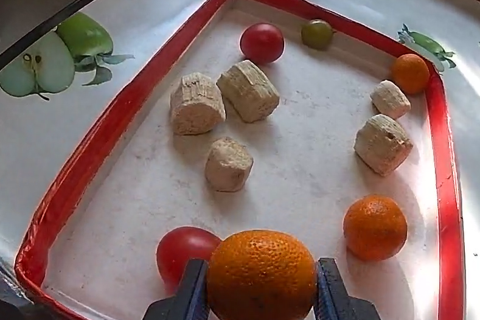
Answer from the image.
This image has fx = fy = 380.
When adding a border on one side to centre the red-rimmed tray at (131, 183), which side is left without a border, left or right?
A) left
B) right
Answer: B
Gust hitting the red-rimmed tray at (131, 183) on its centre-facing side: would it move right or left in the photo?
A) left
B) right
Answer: A
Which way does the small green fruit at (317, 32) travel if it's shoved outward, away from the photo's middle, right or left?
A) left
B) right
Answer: B
